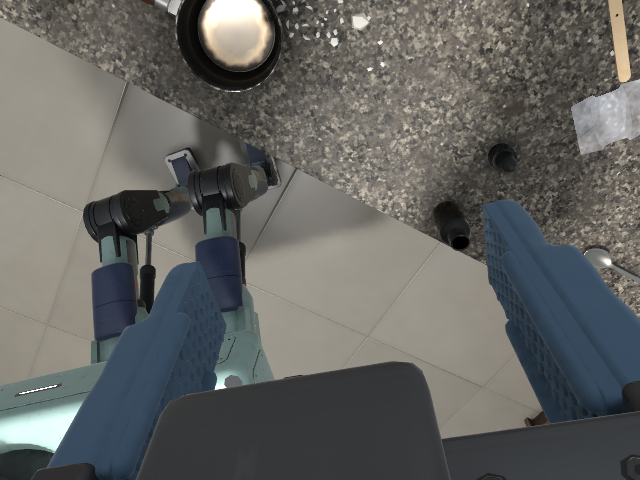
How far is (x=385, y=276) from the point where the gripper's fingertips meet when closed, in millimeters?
1286

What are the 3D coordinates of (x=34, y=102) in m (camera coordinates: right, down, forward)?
(-0.697, -0.336, 1.191)

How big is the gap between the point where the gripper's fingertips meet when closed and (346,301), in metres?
1.330

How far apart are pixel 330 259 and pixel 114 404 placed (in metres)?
1.298

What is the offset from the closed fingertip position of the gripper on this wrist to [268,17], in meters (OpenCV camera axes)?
(-0.050, -0.192, 0.241)

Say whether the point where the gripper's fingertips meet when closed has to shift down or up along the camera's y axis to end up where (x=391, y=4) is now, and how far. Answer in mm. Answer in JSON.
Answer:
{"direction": "up", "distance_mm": 201}

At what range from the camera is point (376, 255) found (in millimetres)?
1392

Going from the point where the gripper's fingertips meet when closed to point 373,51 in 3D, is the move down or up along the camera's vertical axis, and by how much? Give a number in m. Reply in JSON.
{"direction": "up", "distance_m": 0.169}

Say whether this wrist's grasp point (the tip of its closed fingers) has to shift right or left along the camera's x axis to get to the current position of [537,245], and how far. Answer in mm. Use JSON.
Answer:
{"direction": "right", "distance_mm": 45}

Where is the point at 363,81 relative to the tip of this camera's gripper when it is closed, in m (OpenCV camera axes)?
(0.030, -0.148, 0.268)

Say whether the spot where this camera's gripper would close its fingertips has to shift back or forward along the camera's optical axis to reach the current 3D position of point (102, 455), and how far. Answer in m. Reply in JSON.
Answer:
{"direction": "back", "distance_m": 0.063}

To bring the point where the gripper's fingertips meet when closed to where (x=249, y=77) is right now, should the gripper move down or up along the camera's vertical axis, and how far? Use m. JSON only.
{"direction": "up", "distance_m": 0.148}

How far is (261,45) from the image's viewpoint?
0.410 m

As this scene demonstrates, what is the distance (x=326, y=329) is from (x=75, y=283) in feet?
2.526

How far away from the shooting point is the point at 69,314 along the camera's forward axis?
1517 mm

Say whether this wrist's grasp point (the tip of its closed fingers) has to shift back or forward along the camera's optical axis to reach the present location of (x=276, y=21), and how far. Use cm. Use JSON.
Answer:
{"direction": "forward", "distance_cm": 23.8}

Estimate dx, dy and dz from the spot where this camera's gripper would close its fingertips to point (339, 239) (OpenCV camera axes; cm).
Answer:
(4.7, -1.1, 121.0)

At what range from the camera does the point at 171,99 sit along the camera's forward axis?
1.432 ft

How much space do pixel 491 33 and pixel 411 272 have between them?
1055 mm

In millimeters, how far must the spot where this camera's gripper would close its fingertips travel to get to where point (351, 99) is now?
308
